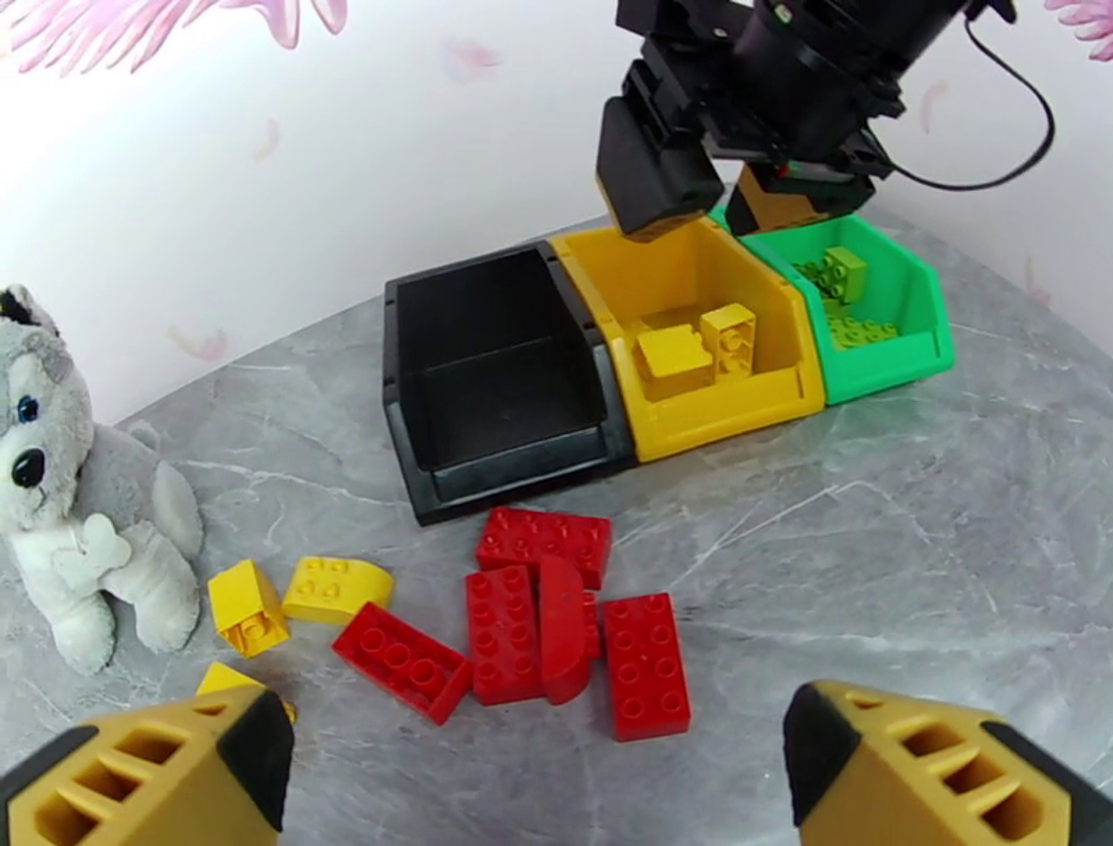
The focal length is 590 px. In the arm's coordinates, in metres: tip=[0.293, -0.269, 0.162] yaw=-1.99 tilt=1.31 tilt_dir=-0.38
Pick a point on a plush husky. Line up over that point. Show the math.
Plush husky: at (98, 515)
Where the gripper would land: (597, 833)
Error right in the image ~ -0.253 m
Error up in the image ~ 0.116 m
Image right, in the arm's axes = (cos(yaw), sin(yaw)) = (cos(-1.99), sin(-1.99)) = (-0.407, -0.913)
Image up, in the arm's axes = (-sin(yaw), cos(yaw)) = (0.913, -0.407)
Move = error right * image right + error up * image up = -0.253 * (-0.407, -0.913) + 0.116 * (0.913, -0.407) = (0.209, 0.184) m
Goal = tip + move = (0.293, -0.269) + (0.209, 0.184) = (0.502, -0.085) m
Distance to move = sqrt(0.209**2 + 0.184**2) = 0.278 m
Lined up before the move (within 0.02 m)? 0.278 >= 0.02, so no
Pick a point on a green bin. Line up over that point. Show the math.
Green bin: at (902, 295)
Where the gripper would land: (597, 833)
Error right in the image ~ 0.246 m
Error up in the image ~ 0.287 m
Image right, in the arm's axes = (cos(yaw), sin(yaw)) = (cos(-1.99), sin(-1.99)) = (-0.407, -0.913)
Image up, in the arm's axes = (-sin(yaw), cos(yaw)) = (0.913, -0.407)
Move = error right * image right + error up * image up = 0.246 * (-0.407, -0.913) + 0.287 * (0.913, -0.407) = (0.162, -0.341) m
Goal = tip + move = (0.293, -0.269) + (0.162, -0.341) = (0.455, -0.610) m
Distance to move = sqrt(0.162**2 + (-0.341)**2) = 0.378 m
Lined up before the move (within 0.02 m)? 0.378 >= 0.02, so no
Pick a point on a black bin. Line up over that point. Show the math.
Black bin: at (504, 406)
Where the gripper would land: (597, 833)
Error right in the image ~ -0.046 m
Error up in the image ~ 0.268 m
Image right, in the arm's axes = (cos(yaw), sin(yaw)) = (cos(-1.99), sin(-1.99)) = (-0.407, -0.913)
Image up, in the arm's axes = (-sin(yaw), cos(yaw)) = (0.913, -0.407)
Move = error right * image right + error up * image up = -0.046 * (-0.407, -0.913) + 0.268 * (0.913, -0.407) = (0.263, -0.067) m
Goal = tip + move = (0.293, -0.269) + (0.263, -0.067) = (0.556, -0.336) m
Distance to move = sqrt(0.263**2 + (-0.067)**2) = 0.271 m
Lined up before the move (within 0.02 m)? 0.271 >= 0.02, so no
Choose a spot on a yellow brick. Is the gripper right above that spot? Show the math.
Yellow brick: at (217, 671)
Where the gripper would land: (597, 833)
Error right in the image ~ -0.183 m
Error up in the image ~ 0.063 m
Image right, in the arm's axes = (cos(yaw), sin(yaw)) = (cos(-1.99), sin(-1.99)) = (-0.407, -0.913)
Image up, in the arm's axes = (-sin(yaw), cos(yaw)) = (0.913, -0.407)
Move = error right * image right + error up * image up = -0.183 * (-0.407, -0.913) + 0.063 * (0.913, -0.407) = (0.132, 0.141) m
Goal = tip + move = (0.293, -0.269) + (0.132, 0.141) = (0.425, -0.128) m
Distance to move = sqrt(0.132**2 + 0.141**2) = 0.193 m
Lined up (within 0.02 m)? 0.193 >= 0.02, so no
